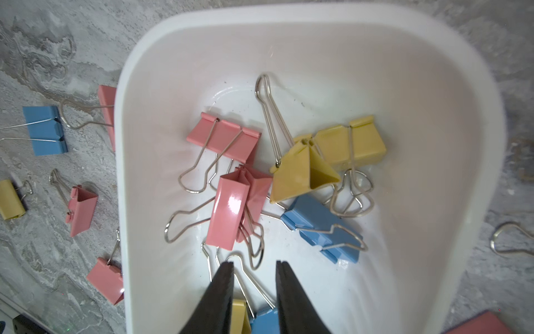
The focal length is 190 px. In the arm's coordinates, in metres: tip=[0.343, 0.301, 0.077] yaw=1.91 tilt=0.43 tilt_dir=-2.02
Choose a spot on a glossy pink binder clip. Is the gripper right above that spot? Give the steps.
Glossy pink binder clip: at (230, 210)
Going straight down, the gripper lands at: (280, 219)
Gap right in the picture: about -0.027 m
Gap up in the picture: about 0.018 m
Picture right, in the arm's axes = (cos(yaw), sin(yaw)) = (cos(1.91), sin(1.91)) = (-0.333, 0.943)
Picture up, in the arm's axes = (-sin(yaw), cos(yaw)) = (-0.943, -0.333)
Move = gap right * picture right + gap up * picture up = -0.027 * (-0.333, 0.943) + 0.018 * (-0.943, -0.333) = (-0.008, -0.031) m
New position = tip + move = (0.343, 0.301) + (-0.008, -0.031) = (0.335, 0.270) m
Length of the move = sqrt((-0.008)^2 + (-0.031)^2) = 0.032 m
Lined up (within 0.02 m)? 0.032 >= 0.02, so no
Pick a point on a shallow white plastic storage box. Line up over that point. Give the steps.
Shallow white plastic storage box: at (288, 16)
Going straight down, the gripper lands at: (280, 219)
Gap right in the picture: about 0.012 m
Gap up in the picture: about 0.107 m
Picture right, in the arm's axes = (cos(yaw), sin(yaw)) = (cos(1.91), sin(1.91)) = (-0.333, 0.943)
Picture up, in the arm's axes = (-sin(yaw), cos(yaw)) = (-0.943, -0.333)
Move = gap right * picture right + gap up * picture up = 0.012 * (-0.333, 0.943) + 0.107 * (-0.943, -0.333) = (-0.105, -0.024) m
New position = tip + move = (0.343, 0.301) + (-0.105, -0.024) = (0.238, 0.277) m
Length of the move = sqrt((-0.105)^2 + (-0.024)^2) = 0.108 m
Lined up already (within 0.02 m)? 0.108 >= 0.02, so no
